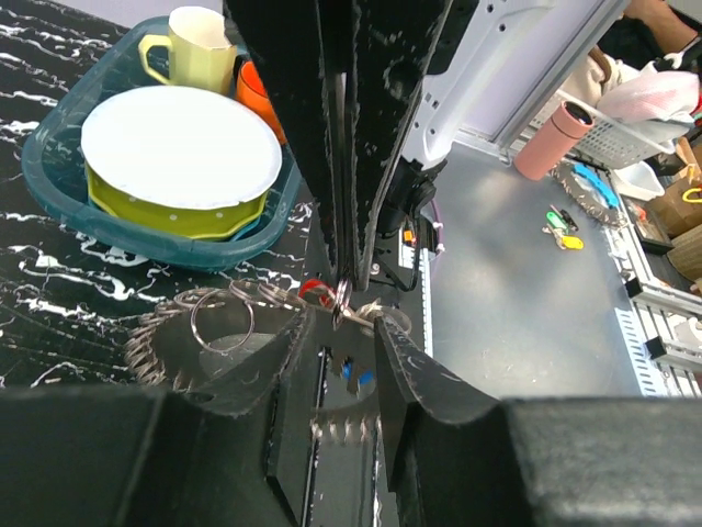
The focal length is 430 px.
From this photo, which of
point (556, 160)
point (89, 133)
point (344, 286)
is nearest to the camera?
point (344, 286)

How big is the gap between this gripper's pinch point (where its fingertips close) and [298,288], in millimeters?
362

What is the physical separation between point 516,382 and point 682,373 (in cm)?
32.9

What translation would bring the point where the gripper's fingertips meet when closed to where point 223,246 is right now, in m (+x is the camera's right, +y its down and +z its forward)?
(-0.120, -0.039, 0.252)

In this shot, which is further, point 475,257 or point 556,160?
point 556,160

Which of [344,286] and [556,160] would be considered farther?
[556,160]

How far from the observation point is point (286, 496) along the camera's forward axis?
8.8cm

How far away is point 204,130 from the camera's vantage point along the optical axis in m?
0.495

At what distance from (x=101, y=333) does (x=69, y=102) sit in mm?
241

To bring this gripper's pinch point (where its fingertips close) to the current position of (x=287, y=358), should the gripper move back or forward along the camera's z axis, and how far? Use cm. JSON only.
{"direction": "back", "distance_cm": 5.2}

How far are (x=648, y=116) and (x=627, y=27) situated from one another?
907mm

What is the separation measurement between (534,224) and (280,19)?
724 mm

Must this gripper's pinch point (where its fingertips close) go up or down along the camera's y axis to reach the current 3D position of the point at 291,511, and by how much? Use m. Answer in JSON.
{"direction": "down", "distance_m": 0.036}

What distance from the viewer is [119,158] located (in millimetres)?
430

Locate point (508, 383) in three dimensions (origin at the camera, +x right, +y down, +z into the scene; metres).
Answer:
(0.195, 0.146, 0.534)

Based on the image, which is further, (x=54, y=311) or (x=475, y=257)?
(x=475, y=257)

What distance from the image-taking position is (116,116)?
461 mm

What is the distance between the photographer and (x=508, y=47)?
0.368 m

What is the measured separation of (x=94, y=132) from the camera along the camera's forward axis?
439 mm

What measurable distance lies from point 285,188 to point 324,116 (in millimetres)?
373

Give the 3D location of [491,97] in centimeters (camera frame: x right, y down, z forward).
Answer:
(25.0, -30.6, 76.4)

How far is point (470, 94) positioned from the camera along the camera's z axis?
1.317ft

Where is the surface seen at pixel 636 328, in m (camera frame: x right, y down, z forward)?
(0.456, 0.098, 0.679)

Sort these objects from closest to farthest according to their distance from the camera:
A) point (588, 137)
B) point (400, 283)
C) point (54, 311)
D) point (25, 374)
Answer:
point (25, 374) → point (54, 311) → point (400, 283) → point (588, 137)

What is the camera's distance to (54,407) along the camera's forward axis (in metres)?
0.034

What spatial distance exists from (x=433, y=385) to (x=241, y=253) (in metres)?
0.348

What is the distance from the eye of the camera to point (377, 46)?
91 millimetres
